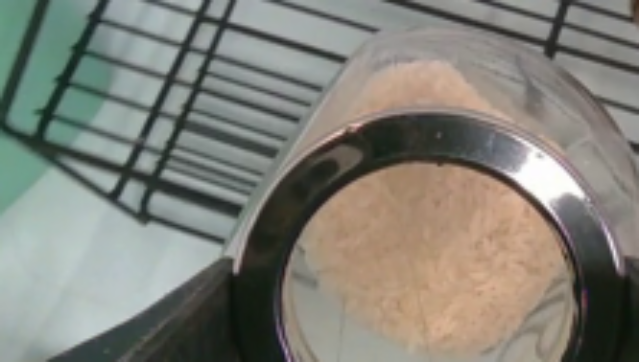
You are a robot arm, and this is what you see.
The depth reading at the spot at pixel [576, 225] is 126 mm.
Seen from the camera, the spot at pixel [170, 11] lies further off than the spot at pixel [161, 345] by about 441 mm.
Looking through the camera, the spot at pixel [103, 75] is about 526 mm away.
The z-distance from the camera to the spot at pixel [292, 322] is 135 mm.
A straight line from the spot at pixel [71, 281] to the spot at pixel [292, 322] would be 396 mm long.
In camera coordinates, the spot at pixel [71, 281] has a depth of 500 mm.
